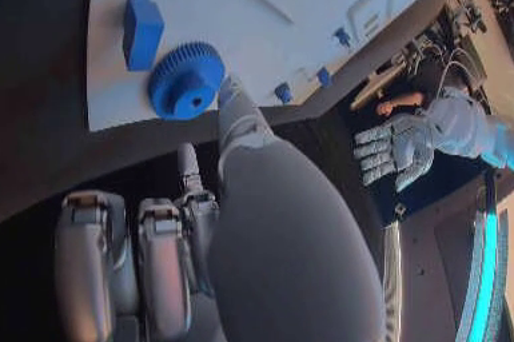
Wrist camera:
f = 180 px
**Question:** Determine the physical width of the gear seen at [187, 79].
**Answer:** Best guess: 5.7 centimetres.

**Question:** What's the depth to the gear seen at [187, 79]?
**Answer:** Looks like 11.2 centimetres.

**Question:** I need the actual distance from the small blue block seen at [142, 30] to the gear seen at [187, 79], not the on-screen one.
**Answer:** Estimated: 5.9 centimetres.

